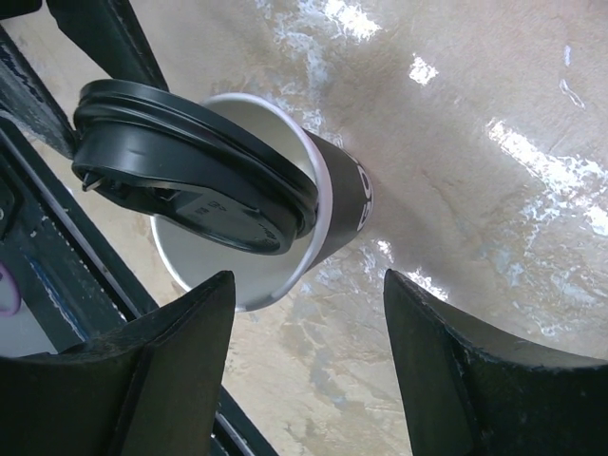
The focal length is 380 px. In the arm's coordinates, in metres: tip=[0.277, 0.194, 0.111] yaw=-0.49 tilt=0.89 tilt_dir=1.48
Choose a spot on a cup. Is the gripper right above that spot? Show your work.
Cup: at (193, 258)
Spot straight below the gripper: (378, 250)
Gap right in the image ≈ -0.058 m
Gap up in the image ≈ 0.004 m
Image right, in the arm's axes = (cos(yaw), sin(yaw)) = (cos(-0.49), sin(-0.49)) = (0.882, -0.471)
Image up, in the arm's axes = (-sin(yaw), cos(yaw)) = (0.471, 0.882)
Move = gap right × image right + gap up × image up = -0.058 × (0.882, -0.471) + 0.004 × (0.471, 0.882) = (-0.049, 0.031) m
Target = tip + move = (0.277, 0.194) + (-0.049, 0.031) = (0.228, 0.225) m
Length of the move = √((-0.049)² + 0.031²) = 0.058 m
Lined up (within 0.02 m)? 0.058 ≥ 0.02, so no
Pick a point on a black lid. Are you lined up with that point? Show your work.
Black lid: at (159, 154)
Spot straight below the gripper: (378, 250)
Gap right in the image ≈ -0.018 m
Gap up in the image ≈ 0.044 m
Image right, in the arm's axes = (cos(yaw), sin(yaw)) = (cos(-0.49), sin(-0.49)) = (0.882, -0.471)
Image up, in the arm's axes = (-sin(yaw), cos(yaw)) = (0.471, 0.882)
Move = gap right × image right + gap up × image up = -0.018 × (0.882, -0.471) + 0.044 × (0.471, 0.882) = (0.005, 0.047) m
Target = tip + move = (0.277, 0.194) + (0.005, 0.047) = (0.282, 0.241) m
Length of the move = √(0.005² + 0.047²) = 0.047 m
Lined up (within 0.02 m)? 0.047 ≥ 0.02, so no
